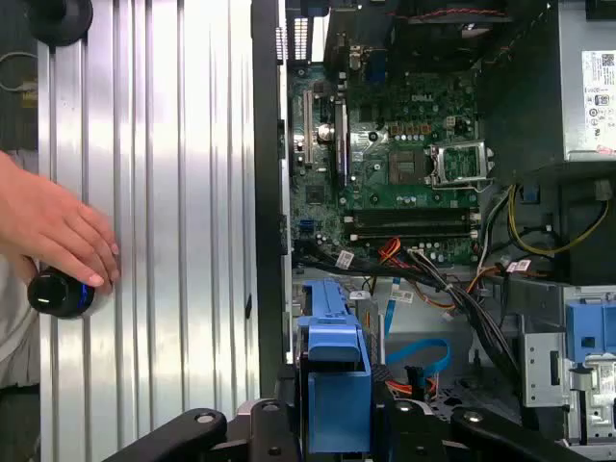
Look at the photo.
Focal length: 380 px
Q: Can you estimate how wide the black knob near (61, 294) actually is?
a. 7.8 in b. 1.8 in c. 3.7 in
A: b
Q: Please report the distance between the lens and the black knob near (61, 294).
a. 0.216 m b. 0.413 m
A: b
